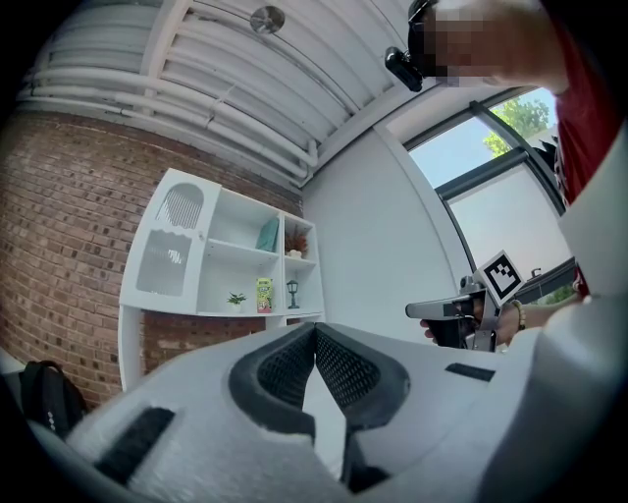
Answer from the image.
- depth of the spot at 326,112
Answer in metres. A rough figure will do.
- about 1.17 m
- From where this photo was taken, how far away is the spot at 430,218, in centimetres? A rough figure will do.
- about 72 cm
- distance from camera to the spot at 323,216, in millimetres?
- about 1398 mm
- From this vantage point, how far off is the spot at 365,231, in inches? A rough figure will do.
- about 41 in
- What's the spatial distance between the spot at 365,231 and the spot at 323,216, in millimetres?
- about 501 mm
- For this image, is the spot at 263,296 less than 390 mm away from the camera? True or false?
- false
